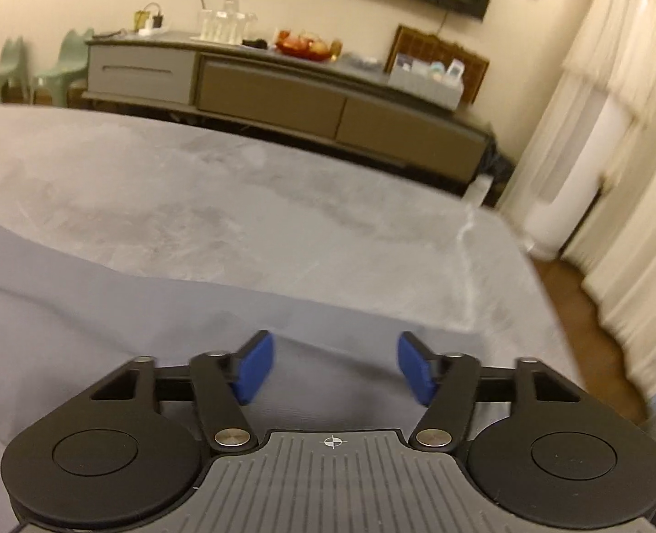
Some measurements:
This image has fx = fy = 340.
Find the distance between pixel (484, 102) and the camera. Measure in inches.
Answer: Somewhere near 53.4 in.
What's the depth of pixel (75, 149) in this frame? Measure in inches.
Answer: About 10.3 in from the camera.
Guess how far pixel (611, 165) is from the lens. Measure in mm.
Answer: Estimated at 1027 mm.
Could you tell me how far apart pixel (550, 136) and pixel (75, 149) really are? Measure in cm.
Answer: Estimated: 154.6 cm.
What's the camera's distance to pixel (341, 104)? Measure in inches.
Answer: Depth: 43.8 in.
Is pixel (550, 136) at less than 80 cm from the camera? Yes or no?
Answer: no
